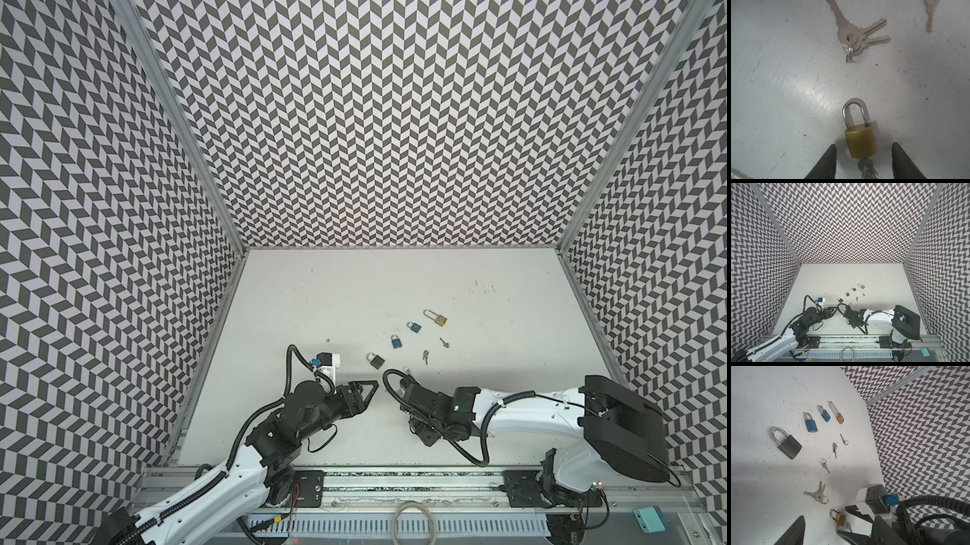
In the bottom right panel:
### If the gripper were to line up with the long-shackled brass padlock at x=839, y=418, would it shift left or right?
Right

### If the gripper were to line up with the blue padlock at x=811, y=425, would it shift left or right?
Left

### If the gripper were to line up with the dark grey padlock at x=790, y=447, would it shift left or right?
Left

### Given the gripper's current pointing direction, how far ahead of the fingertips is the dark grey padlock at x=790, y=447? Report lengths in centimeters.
Approximately 10.5 cm

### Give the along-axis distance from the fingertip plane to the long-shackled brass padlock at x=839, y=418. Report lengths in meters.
Approximately 0.316 m

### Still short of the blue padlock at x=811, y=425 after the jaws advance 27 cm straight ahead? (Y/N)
N

